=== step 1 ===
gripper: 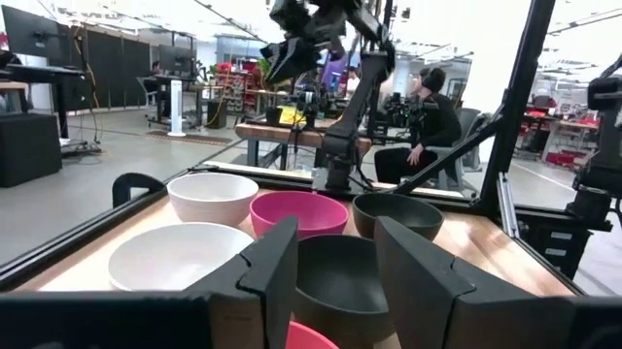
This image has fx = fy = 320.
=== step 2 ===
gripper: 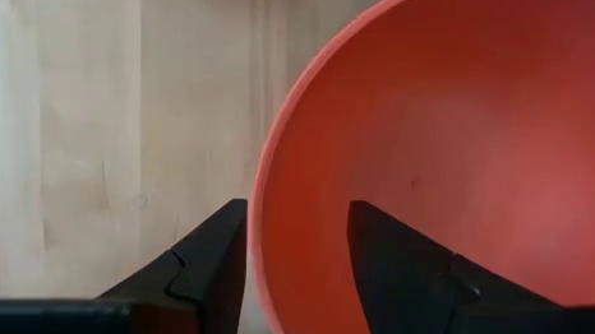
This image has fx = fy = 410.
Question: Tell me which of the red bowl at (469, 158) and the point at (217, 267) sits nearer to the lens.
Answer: The point at (217, 267).

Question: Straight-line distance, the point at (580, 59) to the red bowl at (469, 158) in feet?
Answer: About 0.2ft.

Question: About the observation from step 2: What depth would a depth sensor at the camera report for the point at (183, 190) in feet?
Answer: About 0.6ft.

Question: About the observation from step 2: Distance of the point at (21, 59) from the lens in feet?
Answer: About 0.6ft.

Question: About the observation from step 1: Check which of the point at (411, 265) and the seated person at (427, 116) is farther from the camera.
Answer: The seated person at (427, 116).

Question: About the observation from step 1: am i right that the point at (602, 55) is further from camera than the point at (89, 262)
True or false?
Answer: True.

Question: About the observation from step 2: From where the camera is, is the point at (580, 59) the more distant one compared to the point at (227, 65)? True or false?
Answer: False.

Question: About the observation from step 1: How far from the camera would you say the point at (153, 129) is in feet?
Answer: About 16.1ft.

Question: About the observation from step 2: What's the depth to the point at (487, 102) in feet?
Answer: About 0.6ft.

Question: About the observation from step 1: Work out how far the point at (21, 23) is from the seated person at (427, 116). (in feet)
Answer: About 12.6ft.

